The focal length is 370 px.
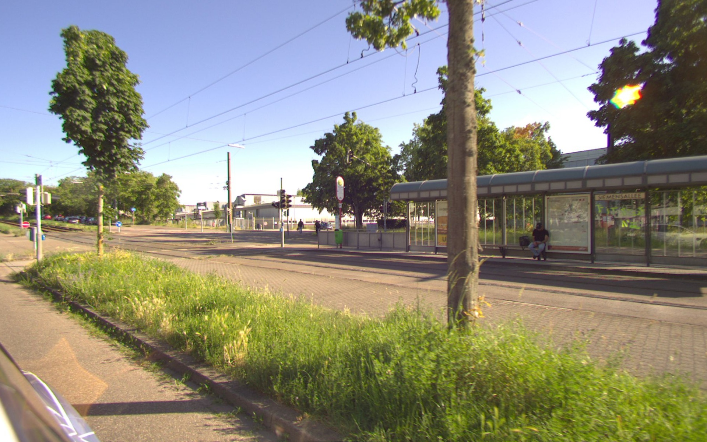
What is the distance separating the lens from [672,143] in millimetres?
20832

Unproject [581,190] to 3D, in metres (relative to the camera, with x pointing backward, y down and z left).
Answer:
(-11.82, -0.93, -7.53)

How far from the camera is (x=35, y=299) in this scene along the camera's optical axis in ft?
25.5

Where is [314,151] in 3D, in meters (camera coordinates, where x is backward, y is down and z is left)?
(-38.16, -6.84, 3.48)

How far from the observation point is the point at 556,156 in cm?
3293

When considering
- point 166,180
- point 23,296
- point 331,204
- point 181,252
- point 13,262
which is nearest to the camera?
point 23,296

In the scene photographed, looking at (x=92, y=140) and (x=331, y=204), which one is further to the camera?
(x=331, y=204)

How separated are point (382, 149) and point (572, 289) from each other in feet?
116

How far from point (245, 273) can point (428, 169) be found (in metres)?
21.6

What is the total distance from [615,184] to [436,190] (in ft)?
17.9

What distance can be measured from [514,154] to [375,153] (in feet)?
39.6

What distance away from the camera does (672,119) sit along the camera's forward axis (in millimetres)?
21012

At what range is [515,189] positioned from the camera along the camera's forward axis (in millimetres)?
11920

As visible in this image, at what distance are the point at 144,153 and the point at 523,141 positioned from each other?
101 feet

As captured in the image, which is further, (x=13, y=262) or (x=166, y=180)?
(x=166, y=180)

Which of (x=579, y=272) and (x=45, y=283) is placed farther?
(x=579, y=272)

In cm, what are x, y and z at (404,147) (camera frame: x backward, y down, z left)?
(-5712, -1090, -873)

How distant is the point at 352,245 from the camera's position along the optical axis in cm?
1830

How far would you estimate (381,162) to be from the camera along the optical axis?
109ft

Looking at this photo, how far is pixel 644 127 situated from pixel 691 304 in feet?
66.2

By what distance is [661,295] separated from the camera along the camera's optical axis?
6.98m

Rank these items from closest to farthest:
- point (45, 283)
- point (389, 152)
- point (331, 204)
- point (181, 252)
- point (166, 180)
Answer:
point (45, 283)
point (181, 252)
point (331, 204)
point (389, 152)
point (166, 180)

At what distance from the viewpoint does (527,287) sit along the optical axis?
7885 mm
